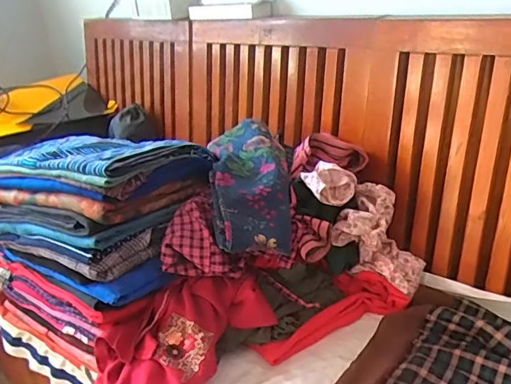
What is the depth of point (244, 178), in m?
0.745
